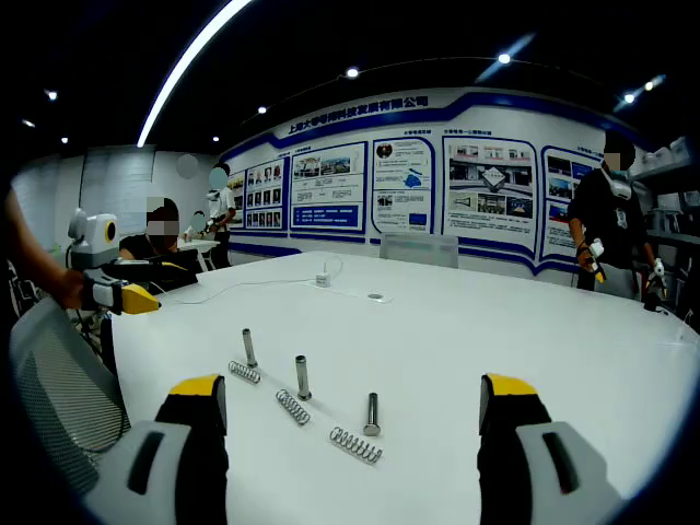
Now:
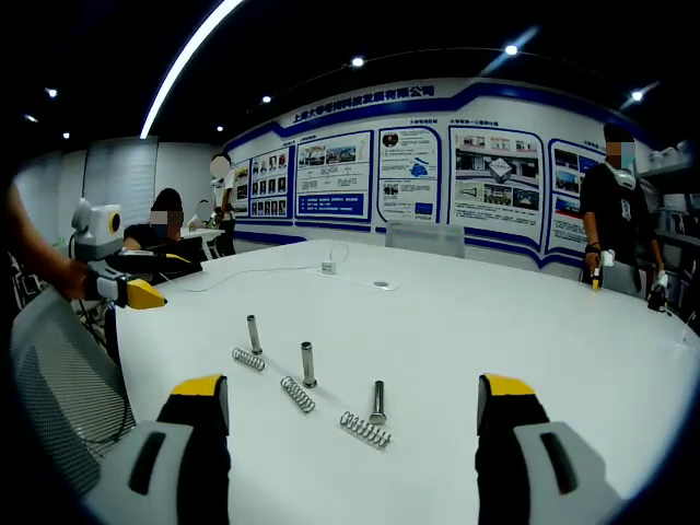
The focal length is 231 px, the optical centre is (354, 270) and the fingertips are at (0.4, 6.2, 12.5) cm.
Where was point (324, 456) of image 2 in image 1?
[317, 468]
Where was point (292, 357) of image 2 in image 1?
[287, 370]
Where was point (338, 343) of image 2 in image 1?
[332, 355]
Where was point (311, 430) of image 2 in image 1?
[305, 442]
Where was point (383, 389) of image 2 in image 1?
[377, 401]
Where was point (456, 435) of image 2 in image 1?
[449, 446]
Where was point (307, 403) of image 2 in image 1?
[302, 415]
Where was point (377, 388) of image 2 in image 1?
[371, 400]
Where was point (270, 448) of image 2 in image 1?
[266, 460]
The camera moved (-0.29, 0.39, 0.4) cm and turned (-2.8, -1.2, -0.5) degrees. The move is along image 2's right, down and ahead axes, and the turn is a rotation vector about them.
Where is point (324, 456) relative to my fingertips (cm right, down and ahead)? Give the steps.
In image 1: (317, 468)
Lens distortion: too large to triangulate
Estimated depth ≈ 15.0 cm
Right of the camera ≈ -2.6 cm
Down from the camera ≈ 16.0 cm
From the fingertips = (right, down, depth) - fingertips = (-2.6, 16.0, 15.0) - (0.4, 6.2, 12.5) = (-3.0, 9.8, 2.5) cm
Between the fingers? no
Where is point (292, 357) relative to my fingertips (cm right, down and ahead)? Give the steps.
In image 1: (287, 370)
Lens distortion: small
With the camera's turn undone = (287, 370) rotated by (2.8, 1.2, 0.5) degrees = (293, 356)
Shift in x = 293 - 292 = 1 px, too small to triangulate
Estimated depth ≈ 29.6 cm
Right of the camera ≈ -8.5 cm
Down from the camera ≈ 12.0 cm
From the fingertips = (right, down, depth) - fingertips = (-8.5, 12.0, 29.6) - (0.4, 6.2, 12.5) = (-8.9, 5.8, 17.1) cm
Between the fingers? no
